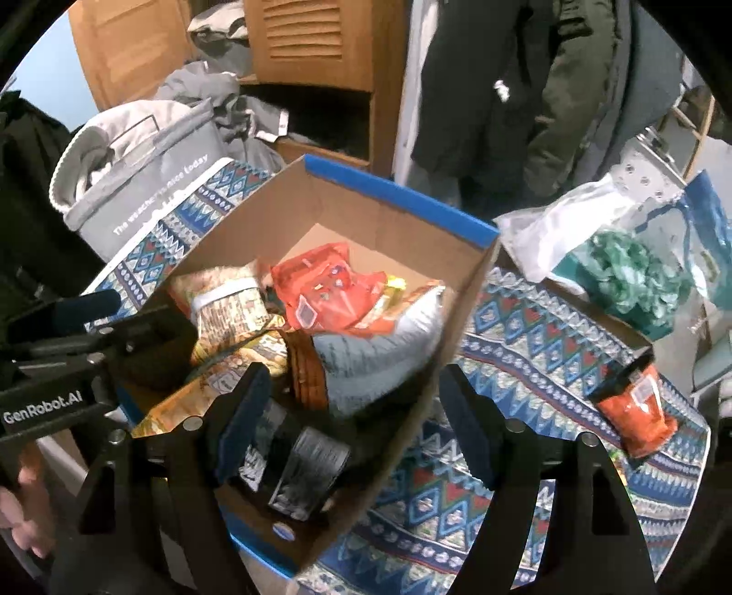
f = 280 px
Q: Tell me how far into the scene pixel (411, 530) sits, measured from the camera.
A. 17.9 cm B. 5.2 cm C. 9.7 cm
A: A
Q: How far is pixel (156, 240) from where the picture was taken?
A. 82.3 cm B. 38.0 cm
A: B
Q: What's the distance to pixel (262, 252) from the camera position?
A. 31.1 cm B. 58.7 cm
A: A
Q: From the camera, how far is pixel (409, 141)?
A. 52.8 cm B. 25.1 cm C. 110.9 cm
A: A
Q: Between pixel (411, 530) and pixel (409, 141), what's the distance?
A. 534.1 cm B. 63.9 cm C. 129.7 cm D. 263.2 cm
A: B
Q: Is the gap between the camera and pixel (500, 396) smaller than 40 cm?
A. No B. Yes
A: B
